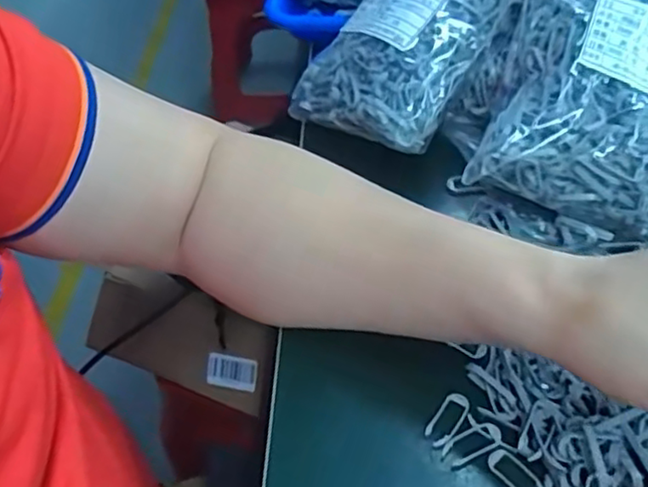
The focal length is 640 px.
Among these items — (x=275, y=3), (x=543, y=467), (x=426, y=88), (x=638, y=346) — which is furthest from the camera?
(x=275, y=3)

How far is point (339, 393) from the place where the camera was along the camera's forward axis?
13.55 inches

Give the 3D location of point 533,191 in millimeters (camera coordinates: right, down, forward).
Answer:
(122, -30, 371)

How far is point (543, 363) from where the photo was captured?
32.8 centimetres

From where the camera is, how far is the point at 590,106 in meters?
0.345

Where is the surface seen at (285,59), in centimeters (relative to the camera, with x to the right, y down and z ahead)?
(-10.0, -47.6, 165.2)

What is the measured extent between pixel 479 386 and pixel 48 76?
0.847ft

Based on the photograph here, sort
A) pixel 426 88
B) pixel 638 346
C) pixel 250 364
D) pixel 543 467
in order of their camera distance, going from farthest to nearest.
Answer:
pixel 250 364, pixel 426 88, pixel 543 467, pixel 638 346

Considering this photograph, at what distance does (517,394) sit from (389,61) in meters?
0.214

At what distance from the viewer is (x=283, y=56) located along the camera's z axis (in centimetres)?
165.0

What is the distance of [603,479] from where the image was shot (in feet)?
0.939

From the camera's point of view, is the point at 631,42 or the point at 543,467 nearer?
the point at 543,467

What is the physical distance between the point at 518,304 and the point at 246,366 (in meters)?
0.382

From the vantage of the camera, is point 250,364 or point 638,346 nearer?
point 638,346

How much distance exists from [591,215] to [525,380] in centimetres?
11.5

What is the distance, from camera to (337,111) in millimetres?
436

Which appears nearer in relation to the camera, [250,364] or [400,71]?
[400,71]

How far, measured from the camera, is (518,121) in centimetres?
36.0

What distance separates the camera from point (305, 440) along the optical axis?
0.333m

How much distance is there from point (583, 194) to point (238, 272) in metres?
0.201

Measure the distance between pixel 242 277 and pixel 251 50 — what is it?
1420 millimetres

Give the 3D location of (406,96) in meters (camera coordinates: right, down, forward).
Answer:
(0.051, -0.091, 0.397)

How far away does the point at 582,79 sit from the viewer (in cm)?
34.6
